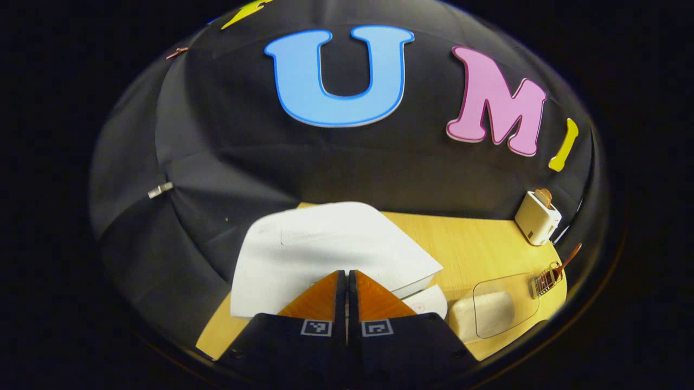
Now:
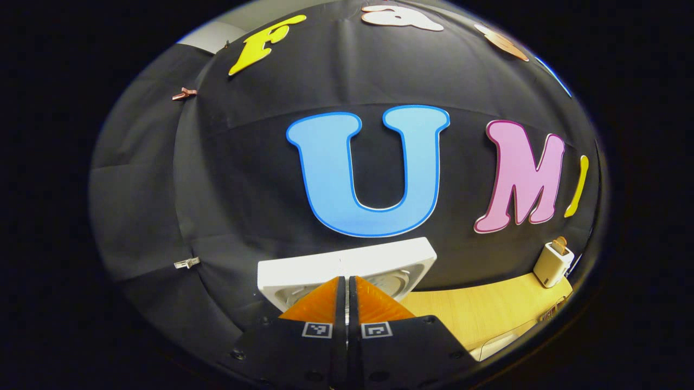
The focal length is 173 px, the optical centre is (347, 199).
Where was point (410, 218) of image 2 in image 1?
[376, 107]
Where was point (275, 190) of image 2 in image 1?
[249, 96]
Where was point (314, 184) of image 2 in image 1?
[284, 84]
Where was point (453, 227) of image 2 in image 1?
[425, 129]
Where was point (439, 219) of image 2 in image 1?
[408, 120]
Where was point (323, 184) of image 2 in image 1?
[293, 83]
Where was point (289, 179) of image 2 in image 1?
[263, 84]
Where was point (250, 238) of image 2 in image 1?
[224, 151]
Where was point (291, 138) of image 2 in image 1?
[268, 51]
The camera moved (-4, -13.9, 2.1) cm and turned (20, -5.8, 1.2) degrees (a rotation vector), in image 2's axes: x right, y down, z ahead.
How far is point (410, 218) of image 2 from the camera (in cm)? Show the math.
Match in image 1: (376, 107)
Lens distortion: too large to triangulate
Depth by eye ≈ 35.8 cm
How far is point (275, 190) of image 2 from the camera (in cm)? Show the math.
Match in image 1: (249, 96)
Lens distortion: too large to triangulate
Depth by eye ≈ 40.7 cm
